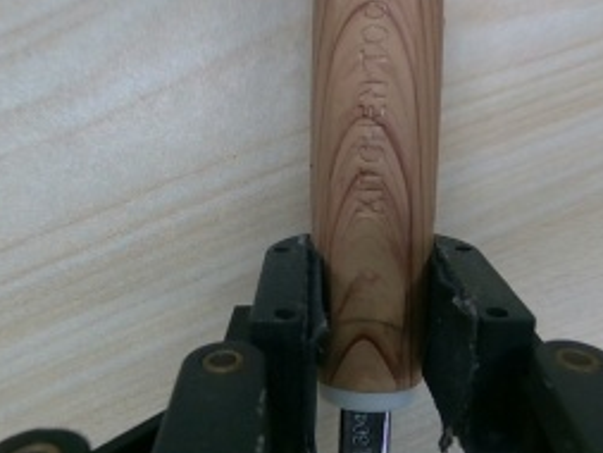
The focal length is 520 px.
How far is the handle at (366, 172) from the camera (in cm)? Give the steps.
True size ≈ 2.2 cm
Edges: (312, 171), (433, 174)
Size in the image = √((433 - 312)² + (174 - 171)²) = 121 px
Depth = focal length · true size / size in the image = 520 · 2.2 / 121 = 9.5 cm
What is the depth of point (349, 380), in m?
0.094
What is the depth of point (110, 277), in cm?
12.1
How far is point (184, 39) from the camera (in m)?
0.118
